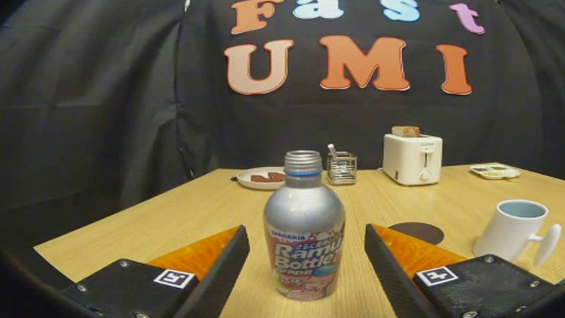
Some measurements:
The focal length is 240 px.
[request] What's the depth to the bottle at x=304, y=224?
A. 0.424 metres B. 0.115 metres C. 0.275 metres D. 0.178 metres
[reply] D
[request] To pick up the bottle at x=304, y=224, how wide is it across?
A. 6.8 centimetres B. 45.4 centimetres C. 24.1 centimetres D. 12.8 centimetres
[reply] A
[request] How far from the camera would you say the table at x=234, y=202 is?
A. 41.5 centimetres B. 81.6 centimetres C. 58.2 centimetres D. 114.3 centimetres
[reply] C
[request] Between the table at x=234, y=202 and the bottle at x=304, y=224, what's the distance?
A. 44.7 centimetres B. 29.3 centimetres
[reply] A
